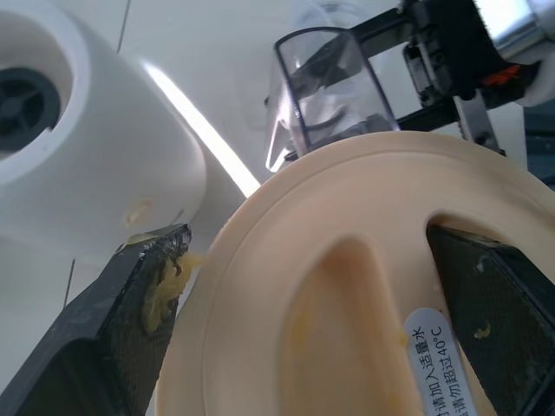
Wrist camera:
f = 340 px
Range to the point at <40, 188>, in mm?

About 161 mm.

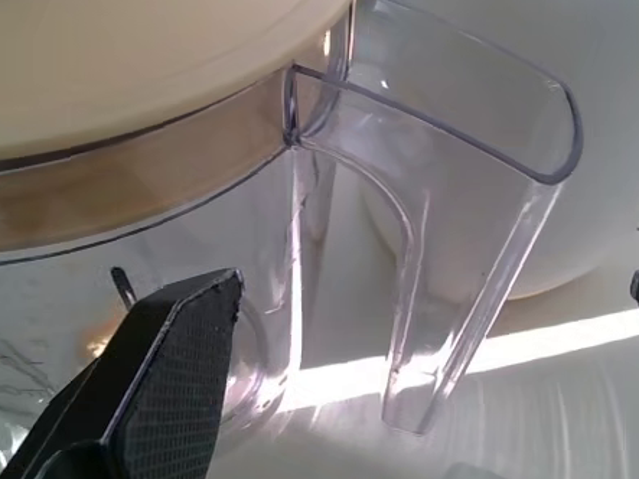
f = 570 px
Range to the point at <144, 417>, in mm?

About 63 mm.

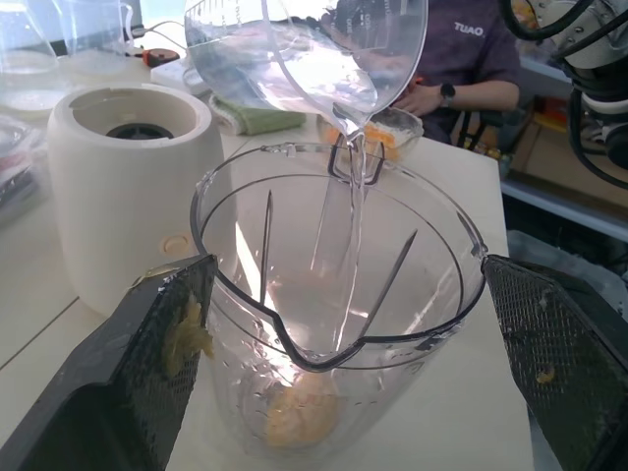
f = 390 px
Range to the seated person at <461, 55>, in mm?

About 1056 mm.

